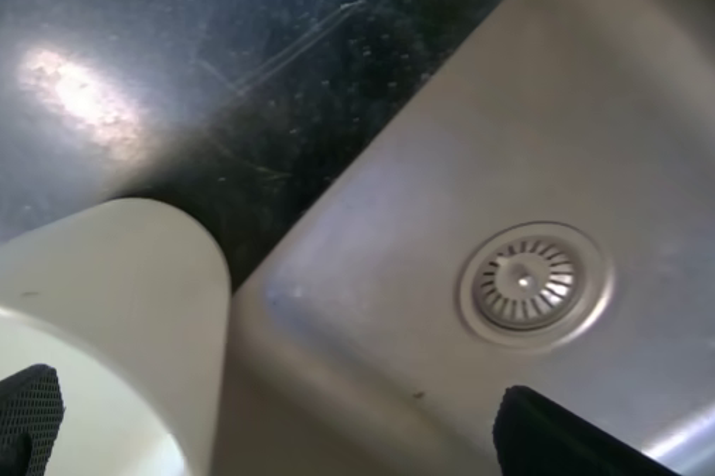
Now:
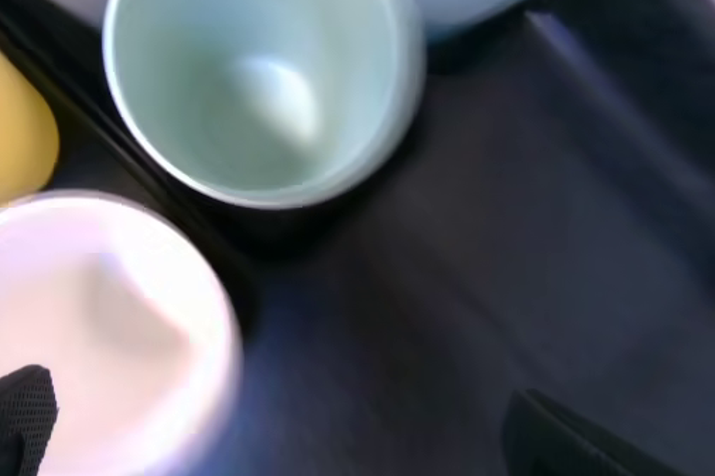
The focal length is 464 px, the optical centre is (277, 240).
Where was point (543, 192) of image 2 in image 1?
out of view
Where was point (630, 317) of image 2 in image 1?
out of view
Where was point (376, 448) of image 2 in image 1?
out of view
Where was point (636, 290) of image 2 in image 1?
out of view
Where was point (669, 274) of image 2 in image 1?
out of view
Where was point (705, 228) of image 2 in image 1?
out of view
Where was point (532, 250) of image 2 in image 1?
out of view
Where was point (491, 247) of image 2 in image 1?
out of view
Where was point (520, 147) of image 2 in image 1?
out of view
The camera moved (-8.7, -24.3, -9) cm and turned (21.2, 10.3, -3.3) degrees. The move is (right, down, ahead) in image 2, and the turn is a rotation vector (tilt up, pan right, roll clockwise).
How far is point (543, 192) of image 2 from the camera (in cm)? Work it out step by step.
In image 1: out of view, so can't triangulate
Depth ≈ 21.3 cm
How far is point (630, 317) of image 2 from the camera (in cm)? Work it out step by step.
In image 1: out of view, so can't triangulate
Depth ≈ 22.3 cm
